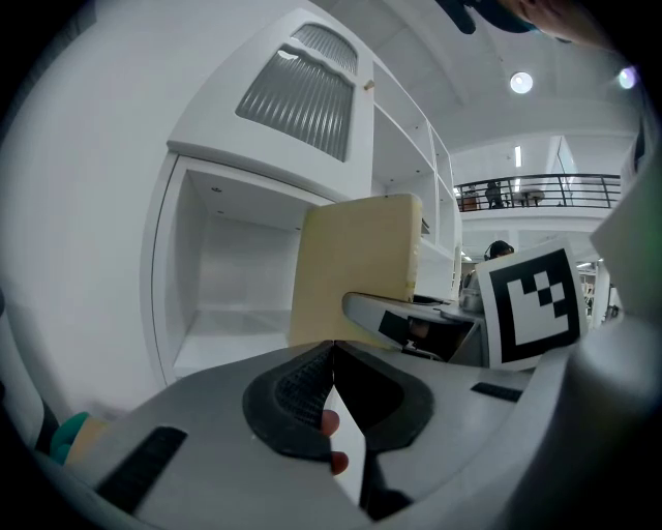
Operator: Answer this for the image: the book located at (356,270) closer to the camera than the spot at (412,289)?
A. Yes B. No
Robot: B
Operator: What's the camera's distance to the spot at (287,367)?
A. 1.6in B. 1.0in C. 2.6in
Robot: C
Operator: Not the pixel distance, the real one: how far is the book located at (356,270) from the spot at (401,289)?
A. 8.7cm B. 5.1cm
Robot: B
